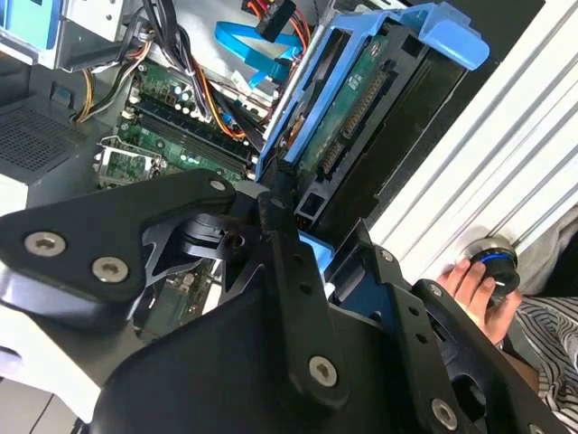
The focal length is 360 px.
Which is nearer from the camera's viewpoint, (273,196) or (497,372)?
(497,372)

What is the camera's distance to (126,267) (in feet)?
0.233

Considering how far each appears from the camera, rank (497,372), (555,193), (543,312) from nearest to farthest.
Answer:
(497,372), (555,193), (543,312)

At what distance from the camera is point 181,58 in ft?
1.031

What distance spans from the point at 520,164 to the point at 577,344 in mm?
507

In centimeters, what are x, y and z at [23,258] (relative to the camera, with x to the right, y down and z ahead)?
(-4.7, 0.8, 6.2)

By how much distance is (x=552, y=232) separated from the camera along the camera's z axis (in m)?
0.711

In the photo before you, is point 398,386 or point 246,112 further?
point 246,112

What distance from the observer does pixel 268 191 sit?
0.412 feet

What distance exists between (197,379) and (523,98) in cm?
44.9

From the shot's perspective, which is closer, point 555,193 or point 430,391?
point 430,391

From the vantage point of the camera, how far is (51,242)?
0.222 ft

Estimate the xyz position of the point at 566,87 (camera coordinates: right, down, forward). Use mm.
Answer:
(296, -135, 376)

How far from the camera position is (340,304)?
127mm

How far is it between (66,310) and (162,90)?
369mm

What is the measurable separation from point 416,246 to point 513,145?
17.1 cm

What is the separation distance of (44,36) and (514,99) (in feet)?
1.414

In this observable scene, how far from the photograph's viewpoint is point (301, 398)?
60mm

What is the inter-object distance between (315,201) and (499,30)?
163 millimetres

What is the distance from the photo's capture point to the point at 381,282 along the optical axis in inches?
4.30

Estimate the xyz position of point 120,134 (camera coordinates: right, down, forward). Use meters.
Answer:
(-0.193, -0.092, 0.411)

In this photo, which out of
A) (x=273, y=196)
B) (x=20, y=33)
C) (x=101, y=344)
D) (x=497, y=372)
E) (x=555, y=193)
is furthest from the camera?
(x=555, y=193)

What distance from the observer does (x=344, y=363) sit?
0.228 ft
